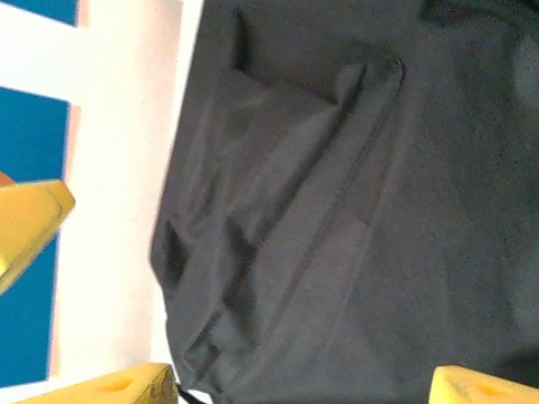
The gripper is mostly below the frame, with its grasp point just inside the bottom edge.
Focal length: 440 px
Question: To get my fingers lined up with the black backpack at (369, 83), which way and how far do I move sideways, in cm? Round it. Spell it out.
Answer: right by four centimetres

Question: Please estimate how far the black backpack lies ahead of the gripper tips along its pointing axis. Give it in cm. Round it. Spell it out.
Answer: eighteen centimetres

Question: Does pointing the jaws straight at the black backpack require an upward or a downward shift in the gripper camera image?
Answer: up

